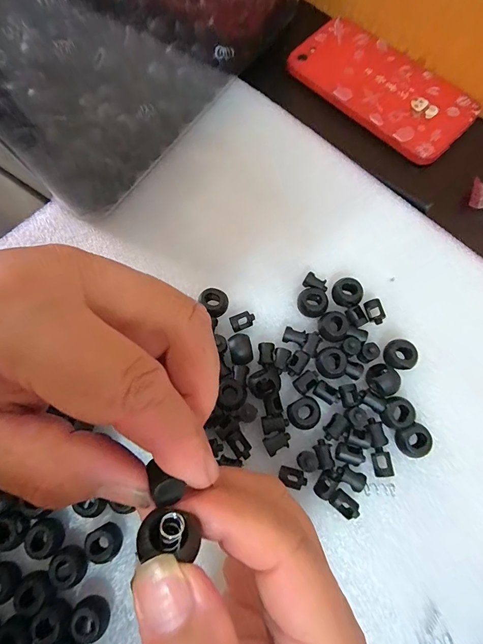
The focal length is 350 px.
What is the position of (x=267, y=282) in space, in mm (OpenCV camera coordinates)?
(17, -25, 228)

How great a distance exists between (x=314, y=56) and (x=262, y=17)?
48 mm

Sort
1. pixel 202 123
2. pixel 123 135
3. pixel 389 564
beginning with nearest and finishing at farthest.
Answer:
pixel 389 564
pixel 123 135
pixel 202 123

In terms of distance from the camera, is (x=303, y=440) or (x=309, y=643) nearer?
(x=309, y=643)

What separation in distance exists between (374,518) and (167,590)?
5.26 inches

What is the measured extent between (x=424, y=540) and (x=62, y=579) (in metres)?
0.181

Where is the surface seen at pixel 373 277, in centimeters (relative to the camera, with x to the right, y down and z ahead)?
(8.5, -2.8, 22.7)

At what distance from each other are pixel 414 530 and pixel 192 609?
0.467 ft

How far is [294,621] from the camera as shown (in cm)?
9.9

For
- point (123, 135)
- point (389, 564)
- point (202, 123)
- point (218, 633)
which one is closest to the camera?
point (218, 633)

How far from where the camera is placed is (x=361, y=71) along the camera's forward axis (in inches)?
10.71

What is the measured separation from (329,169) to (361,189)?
0.087 ft

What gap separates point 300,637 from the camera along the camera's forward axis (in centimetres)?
9.9

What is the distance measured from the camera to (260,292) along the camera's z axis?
225mm

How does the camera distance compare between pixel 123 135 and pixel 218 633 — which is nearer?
pixel 218 633

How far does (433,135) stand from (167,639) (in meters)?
0.314

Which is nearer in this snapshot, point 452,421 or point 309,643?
point 309,643

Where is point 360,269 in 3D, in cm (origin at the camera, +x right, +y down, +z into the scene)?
(7.7, -3.4, 22.8)

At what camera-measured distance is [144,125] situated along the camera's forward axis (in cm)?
22.9

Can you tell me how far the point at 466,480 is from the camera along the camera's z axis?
0.617ft

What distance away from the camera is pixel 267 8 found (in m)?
0.259

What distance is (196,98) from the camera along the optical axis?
0.835 feet

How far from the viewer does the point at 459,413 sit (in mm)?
200
